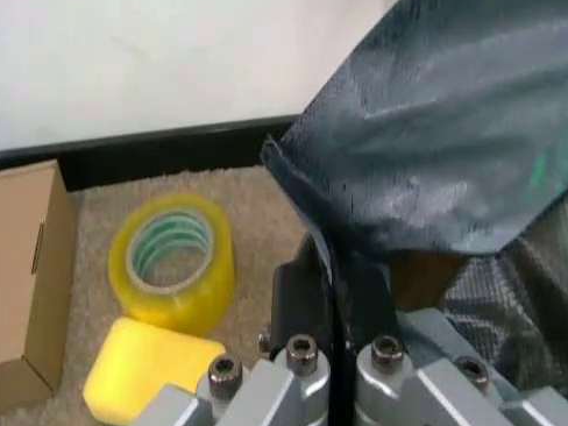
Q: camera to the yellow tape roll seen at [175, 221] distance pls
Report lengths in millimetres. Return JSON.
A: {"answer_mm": 407}
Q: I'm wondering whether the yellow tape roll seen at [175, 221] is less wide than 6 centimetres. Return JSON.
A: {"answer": false}
